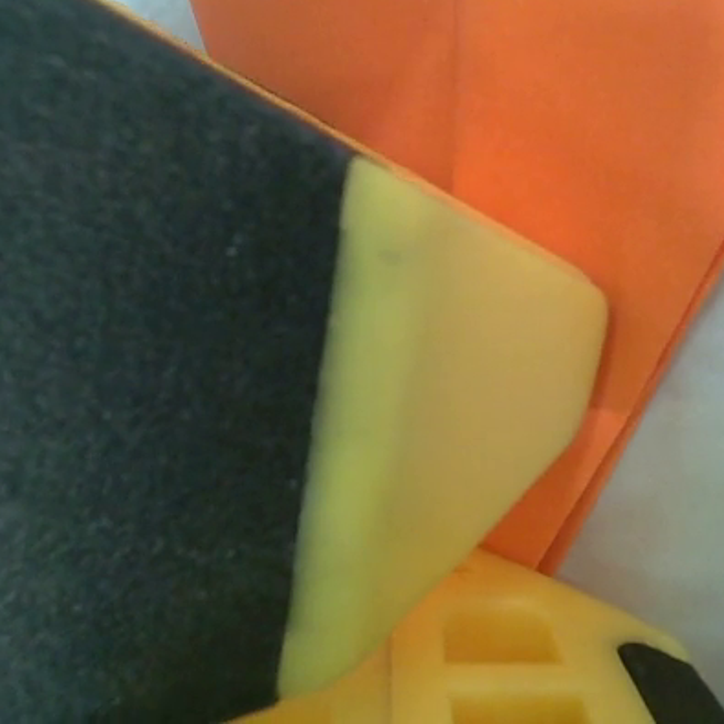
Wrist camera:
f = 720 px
<question>how far is the orange paper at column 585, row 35 off the gripper centerline, left or right? A rough figure will do.</question>
<answer>Right by 2cm.</answer>
<question>How far ahead, along the approach direction, is the orange paper from the gripper fingers? A rough figure will do.</question>
<answer>1cm.</answer>
<question>Looking at this wrist-camera photo, should the end effector go up or down to be pointed right at the orange paper?</question>
<answer>Up.</answer>
